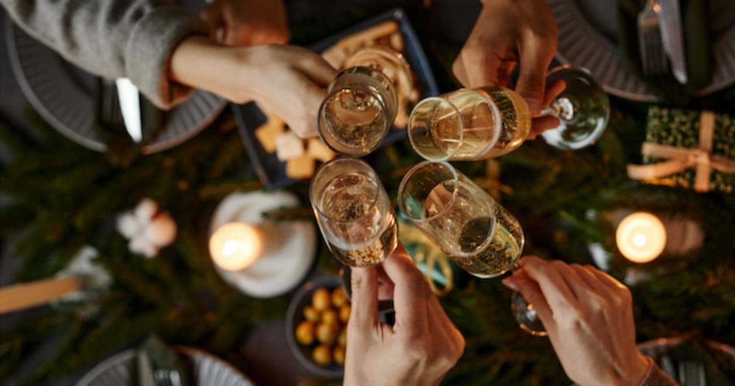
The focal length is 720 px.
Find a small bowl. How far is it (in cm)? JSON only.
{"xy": [299, 317], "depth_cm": 89.0}
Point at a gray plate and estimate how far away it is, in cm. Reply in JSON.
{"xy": [78, 96], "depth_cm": 92.0}
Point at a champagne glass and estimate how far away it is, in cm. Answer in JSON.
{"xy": [505, 119], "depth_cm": 57.8}
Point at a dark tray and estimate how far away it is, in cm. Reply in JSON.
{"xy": [258, 118], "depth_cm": 89.2}
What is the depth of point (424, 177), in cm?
61.1
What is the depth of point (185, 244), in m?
0.94
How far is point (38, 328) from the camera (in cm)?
98.9
